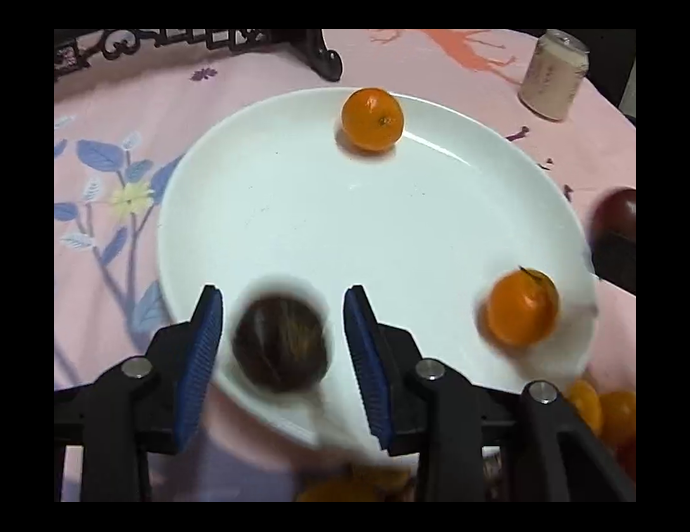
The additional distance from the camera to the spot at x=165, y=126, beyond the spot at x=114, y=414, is 20.8 centimeters.
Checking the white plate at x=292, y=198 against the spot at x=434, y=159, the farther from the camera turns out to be the spot at x=434, y=159.
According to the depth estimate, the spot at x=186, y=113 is 28.3 centimeters from the camera.
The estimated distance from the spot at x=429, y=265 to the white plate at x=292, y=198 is 9.3 centimeters.
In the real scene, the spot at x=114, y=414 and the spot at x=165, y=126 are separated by 26.8 centimeters, point to point.
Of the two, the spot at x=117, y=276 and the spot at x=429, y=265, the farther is the spot at x=429, y=265.
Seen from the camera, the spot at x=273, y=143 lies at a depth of 25.0 centimeters.
